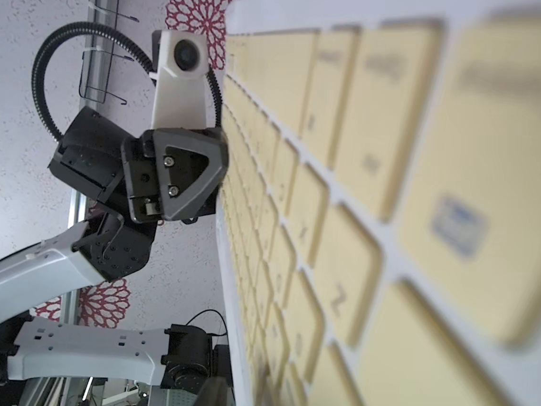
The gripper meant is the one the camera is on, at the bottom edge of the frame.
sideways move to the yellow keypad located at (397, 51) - right: 1.8 centimeters
